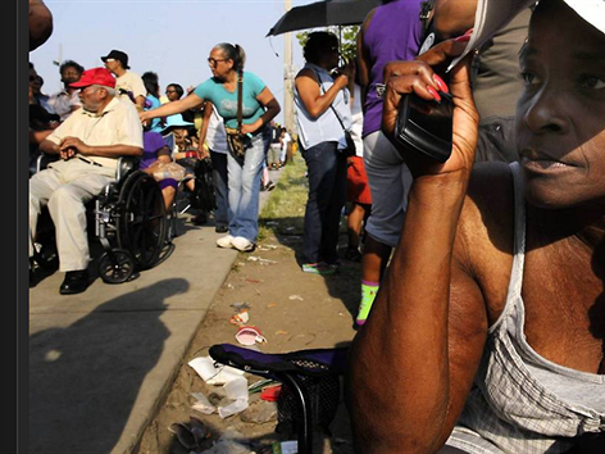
In this photo, of the crumpled paper at column 226, row 380 and the point at column 540, row 62, the more distant one is the crumpled paper at column 226, row 380.
The distance between the camera and the point at column 547, row 28 comes out to 1.82 m.
The scene depth at the point at column 536, row 68 is 1.84 m.
The depth of the point at column 456, row 172 is 1.84 m.
